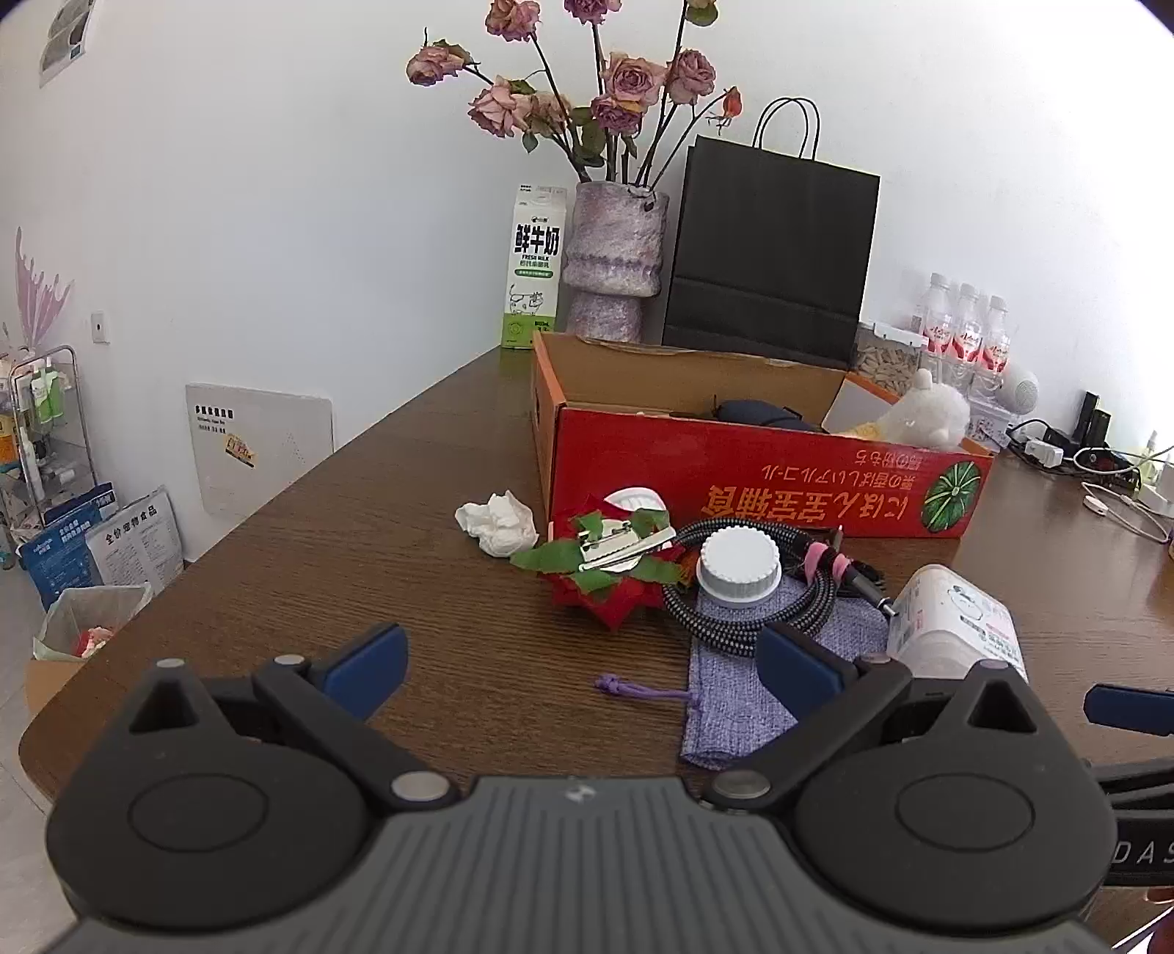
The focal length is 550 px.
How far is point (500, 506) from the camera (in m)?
0.279
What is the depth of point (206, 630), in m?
0.193
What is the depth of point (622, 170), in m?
0.601
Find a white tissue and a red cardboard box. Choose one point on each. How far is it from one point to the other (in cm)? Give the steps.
White tissue: at (503, 525), depth ≈ 27.3 cm
Red cardboard box: at (617, 415), depth ≈ 27.4 cm
Offset in the image plane ≈ 7.9 cm
Depth offset = 27.4 − 27.3 = 0.1 cm
Total distance = √(offset in the image plane² + depth offset²) = √(7.9² + 0.1²) = 7.9 cm
